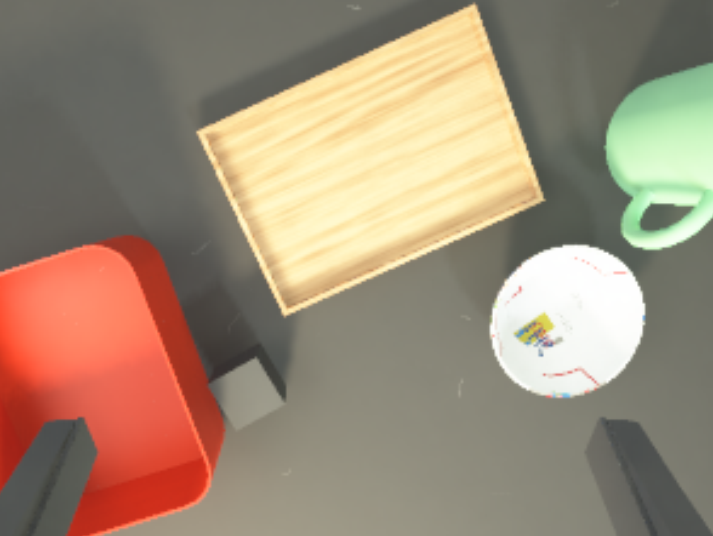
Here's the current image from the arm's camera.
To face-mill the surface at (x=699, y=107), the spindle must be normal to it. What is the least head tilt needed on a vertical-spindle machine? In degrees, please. 90 deg
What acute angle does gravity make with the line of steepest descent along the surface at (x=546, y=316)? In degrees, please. 90 deg
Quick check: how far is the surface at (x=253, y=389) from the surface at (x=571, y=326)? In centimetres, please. 22.3cm
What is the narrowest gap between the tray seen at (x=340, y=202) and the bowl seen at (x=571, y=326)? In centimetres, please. 3.2cm
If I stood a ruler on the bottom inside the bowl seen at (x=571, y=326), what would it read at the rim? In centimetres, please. 3.7cm
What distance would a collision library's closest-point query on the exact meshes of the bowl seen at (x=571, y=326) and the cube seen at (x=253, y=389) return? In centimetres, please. 13.7cm
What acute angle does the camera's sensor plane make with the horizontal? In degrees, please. 9 deg
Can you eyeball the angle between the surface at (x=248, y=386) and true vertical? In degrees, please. 90 deg
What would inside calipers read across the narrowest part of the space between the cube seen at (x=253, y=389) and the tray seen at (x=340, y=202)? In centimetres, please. 2.7cm
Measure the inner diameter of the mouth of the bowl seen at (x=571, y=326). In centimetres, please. 9.5cm
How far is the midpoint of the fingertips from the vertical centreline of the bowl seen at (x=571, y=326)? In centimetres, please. 16.6cm
